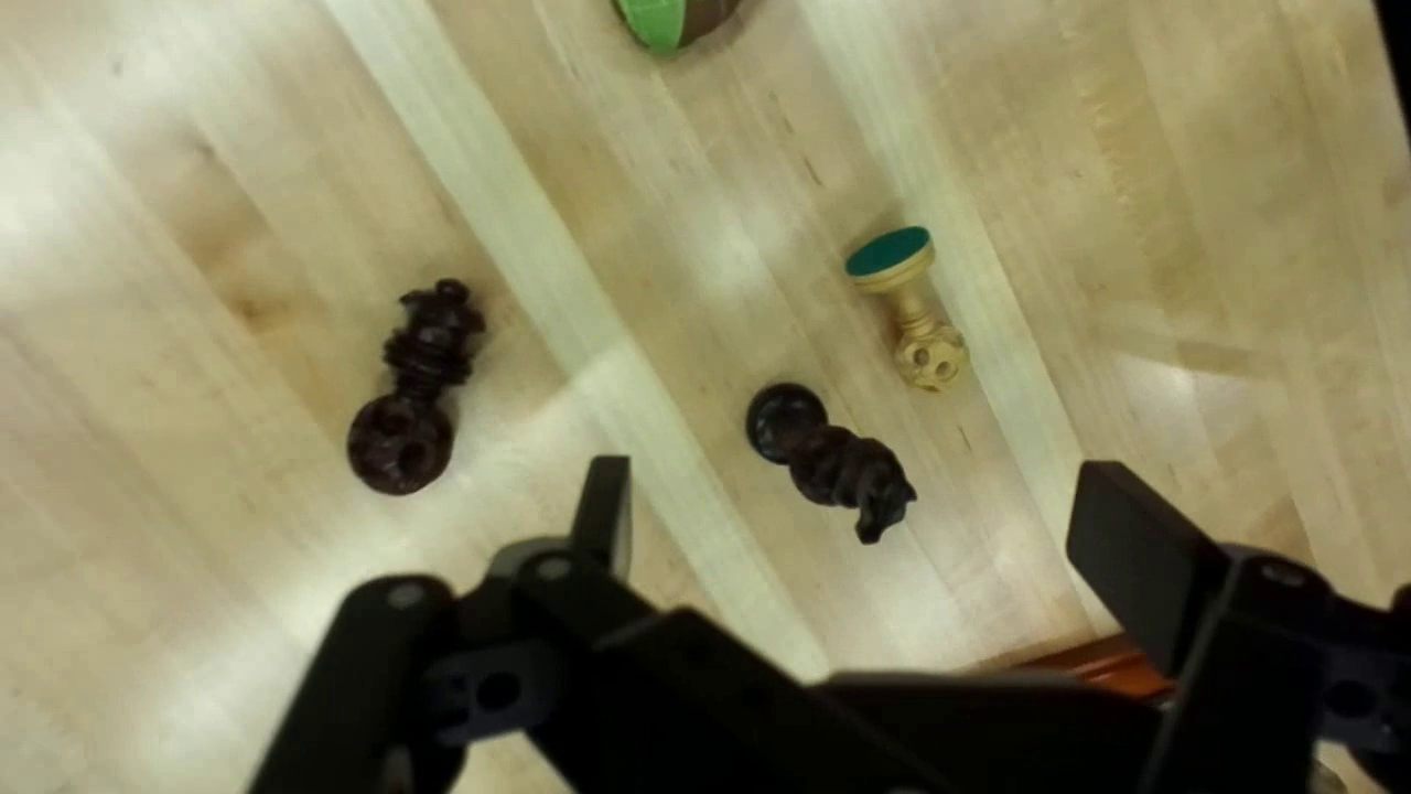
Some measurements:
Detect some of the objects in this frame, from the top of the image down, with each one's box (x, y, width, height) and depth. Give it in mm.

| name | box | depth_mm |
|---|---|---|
| light wooden chess piece | [847, 227, 122, 164] | 279 |
| dark brown chess piece | [347, 279, 139, 216] | 245 |
| dark brown chess piece | [746, 384, 170, 161] | 283 |

